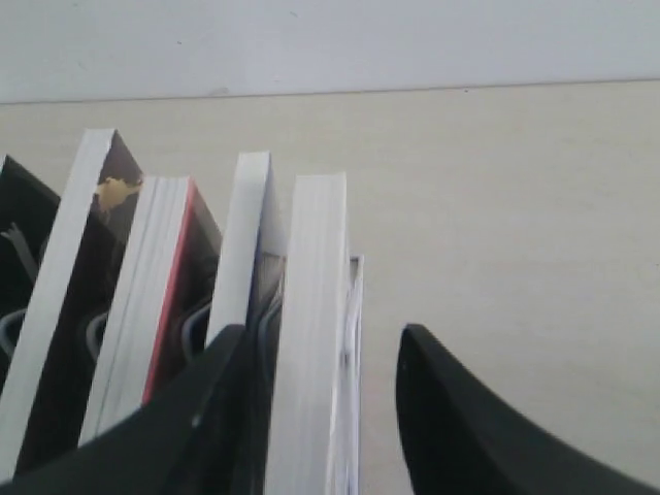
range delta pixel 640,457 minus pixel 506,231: -2.7 inches
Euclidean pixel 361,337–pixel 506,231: 5.2 inches
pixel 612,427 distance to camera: 12.5 inches
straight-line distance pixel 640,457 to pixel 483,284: 5.4 inches
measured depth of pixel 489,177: 15.6 inches
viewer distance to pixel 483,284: 14.3 inches
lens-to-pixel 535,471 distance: 2.6 inches
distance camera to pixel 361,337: 14.2 inches
